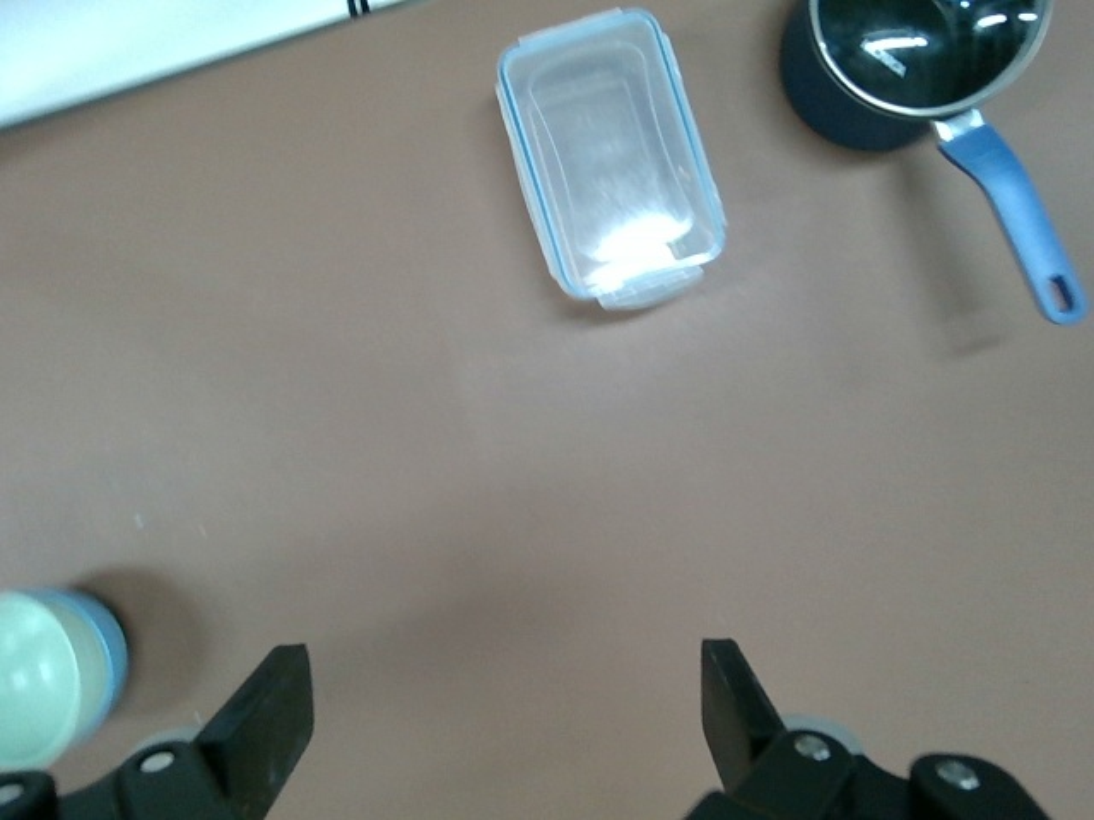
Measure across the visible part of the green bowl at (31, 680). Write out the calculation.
True size ~ 12.2 cm
Opposite edges: (64, 590), (64, 752)
Size in the image = 752 - 590 = 162 px
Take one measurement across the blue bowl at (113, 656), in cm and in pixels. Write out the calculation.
True size ~ 12.2 cm
Opposite edges: (64, 590), (64, 752)
Size in the image = 752 - 590 = 162 px
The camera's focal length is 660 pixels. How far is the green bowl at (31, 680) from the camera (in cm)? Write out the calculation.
Distance = focal length * true size / size in the image = 660 * 12.2 / 162 = 49.7 cm
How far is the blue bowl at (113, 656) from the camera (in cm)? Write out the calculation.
Distance = focal length * true size / size in the image = 660 * 12.2 / 162 = 49.7 cm
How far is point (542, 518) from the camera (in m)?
0.578
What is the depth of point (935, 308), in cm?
56.6
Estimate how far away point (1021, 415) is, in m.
0.566
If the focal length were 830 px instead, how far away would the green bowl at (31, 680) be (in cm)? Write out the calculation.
Distance = focal length * true size / size in the image = 830 * 12.2 / 162 = 62.5 cm
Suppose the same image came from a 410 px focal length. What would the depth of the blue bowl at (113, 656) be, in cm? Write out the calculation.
Distance = focal length * true size / size in the image = 410 * 12.2 / 162 = 30.9 cm
